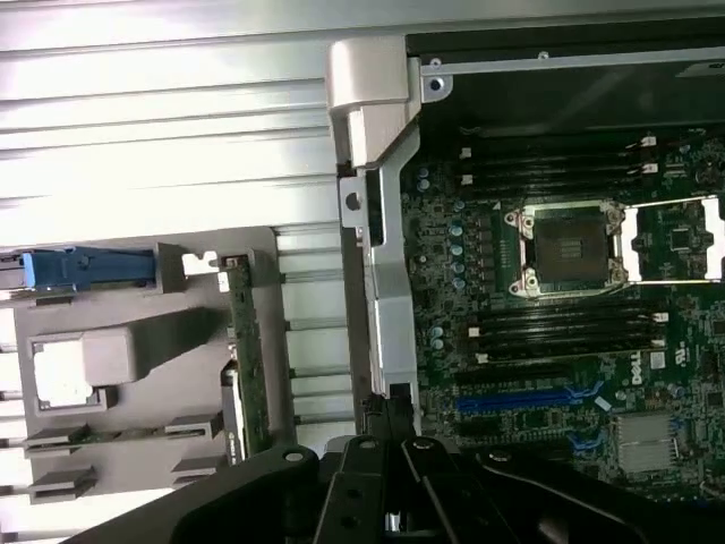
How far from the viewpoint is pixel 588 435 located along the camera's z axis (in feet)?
1.19

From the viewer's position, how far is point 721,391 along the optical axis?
0.36 meters

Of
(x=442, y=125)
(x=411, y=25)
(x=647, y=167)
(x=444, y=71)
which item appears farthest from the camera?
(x=411, y=25)

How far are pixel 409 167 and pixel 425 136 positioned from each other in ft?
0.09

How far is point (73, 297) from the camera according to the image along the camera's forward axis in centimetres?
36.3

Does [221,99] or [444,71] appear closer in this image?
[444,71]

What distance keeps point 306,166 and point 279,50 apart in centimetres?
9.9

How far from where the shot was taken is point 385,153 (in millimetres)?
209

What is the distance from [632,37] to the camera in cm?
20.3

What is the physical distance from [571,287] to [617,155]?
111 mm

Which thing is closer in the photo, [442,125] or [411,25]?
[442,125]

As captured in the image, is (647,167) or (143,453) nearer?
(647,167)

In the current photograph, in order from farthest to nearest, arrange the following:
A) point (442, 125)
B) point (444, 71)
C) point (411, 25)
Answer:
point (411, 25) → point (442, 125) → point (444, 71)

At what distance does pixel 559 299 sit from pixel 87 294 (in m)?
0.38

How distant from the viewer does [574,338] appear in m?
0.36

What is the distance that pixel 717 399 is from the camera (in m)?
0.36

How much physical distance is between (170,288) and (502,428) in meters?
0.28

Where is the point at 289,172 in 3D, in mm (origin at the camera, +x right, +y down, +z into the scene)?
(-60, -87, 371)

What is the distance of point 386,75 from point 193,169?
0.23 meters

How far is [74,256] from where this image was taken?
0.23 meters

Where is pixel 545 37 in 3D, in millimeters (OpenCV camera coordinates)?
(84, -110, 202)

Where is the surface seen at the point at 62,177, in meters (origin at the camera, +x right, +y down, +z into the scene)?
(-0.250, -0.084, 0.370)

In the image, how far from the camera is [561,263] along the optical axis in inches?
13.97
